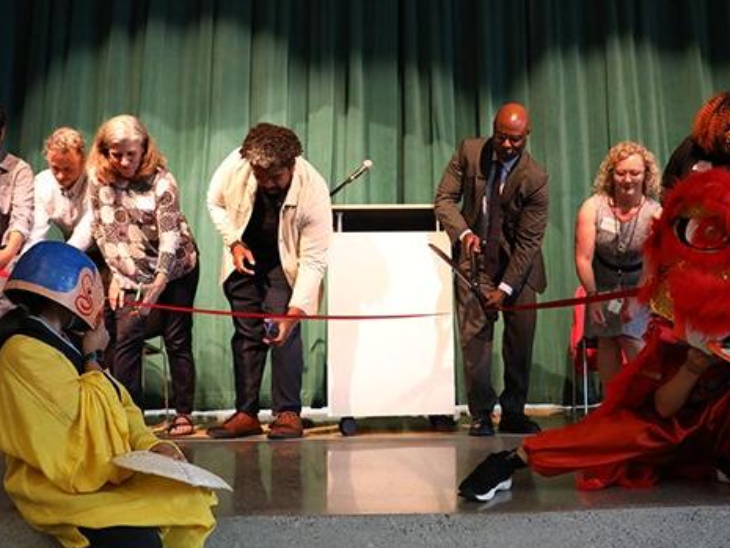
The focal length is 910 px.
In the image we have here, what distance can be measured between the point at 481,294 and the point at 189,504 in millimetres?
2237

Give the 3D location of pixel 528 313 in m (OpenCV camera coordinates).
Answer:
(0.75, 0.18, 4.18)

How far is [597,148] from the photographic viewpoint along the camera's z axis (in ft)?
19.8

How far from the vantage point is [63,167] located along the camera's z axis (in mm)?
4686

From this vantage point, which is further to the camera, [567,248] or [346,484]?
[567,248]

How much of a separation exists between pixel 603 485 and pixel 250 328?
2.07 metres

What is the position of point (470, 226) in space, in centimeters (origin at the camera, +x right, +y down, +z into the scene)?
(49, -22, 425)

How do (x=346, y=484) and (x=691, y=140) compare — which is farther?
(x=691, y=140)

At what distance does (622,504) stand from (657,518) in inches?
3.7

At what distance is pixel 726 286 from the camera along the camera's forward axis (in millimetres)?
2176

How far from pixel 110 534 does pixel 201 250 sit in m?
4.01

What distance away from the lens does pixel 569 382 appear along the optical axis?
5845 mm

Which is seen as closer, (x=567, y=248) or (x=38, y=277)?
(x=38, y=277)

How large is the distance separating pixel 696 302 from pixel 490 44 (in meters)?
4.13

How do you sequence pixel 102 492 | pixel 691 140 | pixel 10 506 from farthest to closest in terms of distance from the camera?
pixel 691 140, pixel 10 506, pixel 102 492

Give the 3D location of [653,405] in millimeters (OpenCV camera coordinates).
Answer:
(806, 368, 2517)

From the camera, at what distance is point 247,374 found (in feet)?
13.7

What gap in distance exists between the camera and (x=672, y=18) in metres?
6.15

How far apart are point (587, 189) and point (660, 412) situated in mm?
3675

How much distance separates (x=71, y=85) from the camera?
6.19 meters

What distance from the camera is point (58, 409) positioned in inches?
78.9

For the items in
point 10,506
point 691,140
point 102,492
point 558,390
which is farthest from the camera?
point 558,390

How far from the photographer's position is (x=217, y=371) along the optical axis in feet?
19.1
